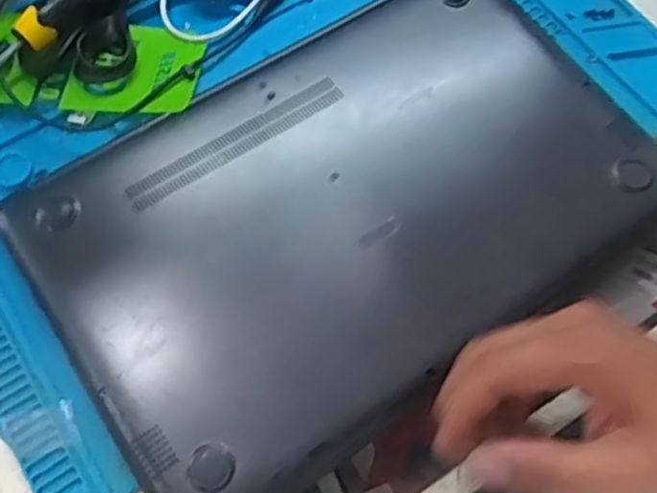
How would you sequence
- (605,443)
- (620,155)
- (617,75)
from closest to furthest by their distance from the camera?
(605,443) → (620,155) → (617,75)

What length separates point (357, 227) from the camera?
40.1 centimetres

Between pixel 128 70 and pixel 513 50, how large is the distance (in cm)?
25.2

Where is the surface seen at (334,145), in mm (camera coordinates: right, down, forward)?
(4, -61, 429)

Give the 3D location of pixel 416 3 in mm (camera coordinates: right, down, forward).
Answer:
(59, -163, 474)

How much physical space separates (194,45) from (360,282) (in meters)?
0.200

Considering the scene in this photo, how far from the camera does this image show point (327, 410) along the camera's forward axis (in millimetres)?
367

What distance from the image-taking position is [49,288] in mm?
396

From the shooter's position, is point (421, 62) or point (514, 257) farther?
point (421, 62)

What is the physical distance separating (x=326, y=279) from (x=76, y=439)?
15.6cm

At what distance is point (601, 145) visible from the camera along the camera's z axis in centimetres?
43.2

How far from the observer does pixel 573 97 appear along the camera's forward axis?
1.489 feet

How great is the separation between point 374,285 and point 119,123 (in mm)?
194

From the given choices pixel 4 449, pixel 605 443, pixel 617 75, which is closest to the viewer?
pixel 605 443

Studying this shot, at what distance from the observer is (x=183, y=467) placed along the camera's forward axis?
1.160 ft

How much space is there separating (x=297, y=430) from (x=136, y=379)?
8.9 cm

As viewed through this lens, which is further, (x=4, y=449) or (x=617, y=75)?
(x=617, y=75)

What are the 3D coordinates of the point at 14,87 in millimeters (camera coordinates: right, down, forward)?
(-199, -101, 451)

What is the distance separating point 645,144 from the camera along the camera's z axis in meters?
0.430

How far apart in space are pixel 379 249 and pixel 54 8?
250mm

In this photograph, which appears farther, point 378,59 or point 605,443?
point 378,59

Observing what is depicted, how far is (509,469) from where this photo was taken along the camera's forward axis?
1.037 feet

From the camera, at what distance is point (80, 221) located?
16.18 inches
